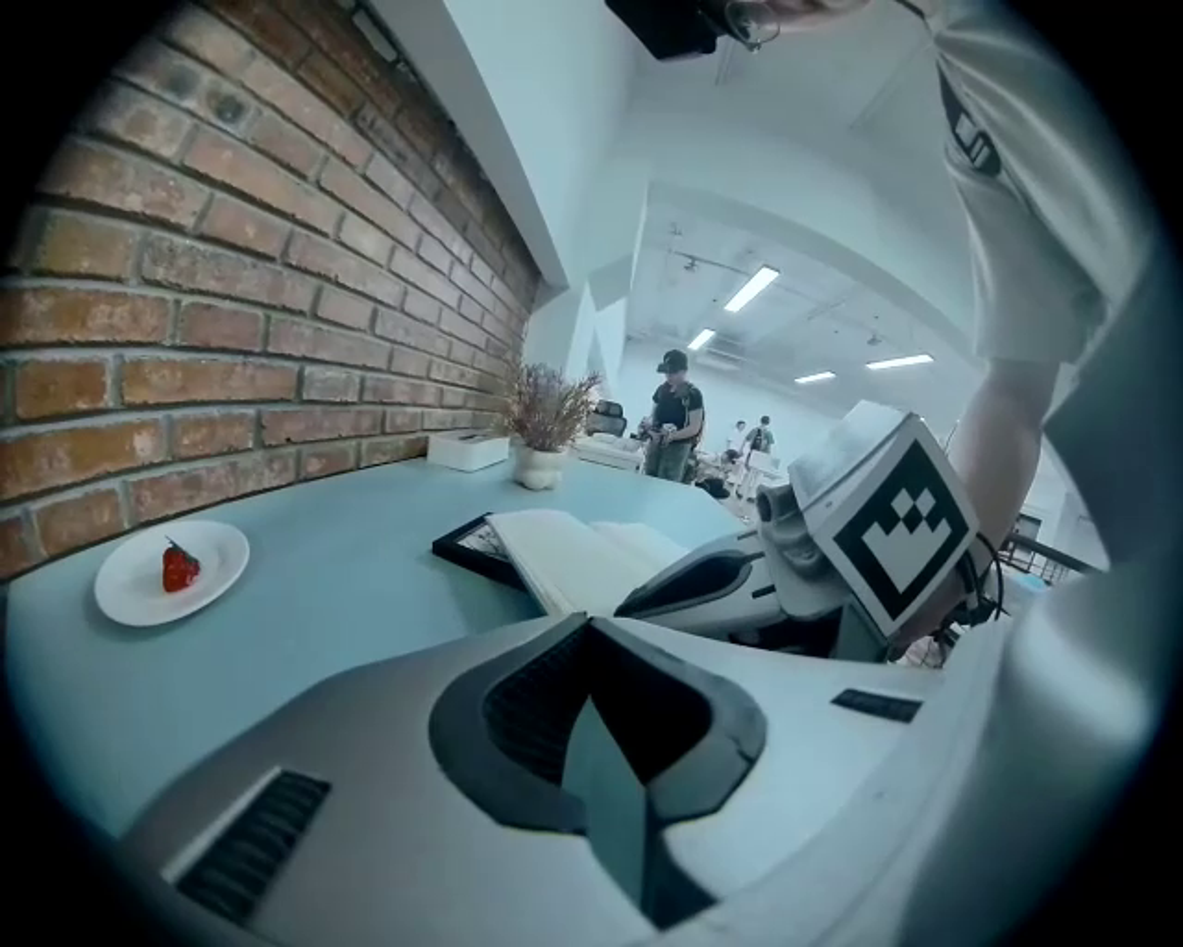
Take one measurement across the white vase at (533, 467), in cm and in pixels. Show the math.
Actual size: about 9.4 cm
Edge pixels: (516, 466), (562, 471)
Apparent size = sqrt((562 - 516)^2 + (471 - 466)^2) = 46 px
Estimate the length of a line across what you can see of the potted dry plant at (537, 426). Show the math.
Actual size: about 16.1 cm
Edge pixels: (501, 418), (578, 436)
Apparent size = sqrt((578 - 501)^2 + (436 - 418)^2) = 79 px
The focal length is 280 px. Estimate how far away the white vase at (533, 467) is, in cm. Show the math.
Depth = focal length * actual size / apparent size = 280 * 9.4 / 46 = 57.2 cm
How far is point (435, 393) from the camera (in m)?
0.60
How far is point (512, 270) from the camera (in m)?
0.77
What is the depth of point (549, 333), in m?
1.02
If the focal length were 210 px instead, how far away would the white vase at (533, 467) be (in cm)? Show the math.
Depth = focal length * actual size / apparent size = 210 * 9.4 / 46 = 42.9 cm
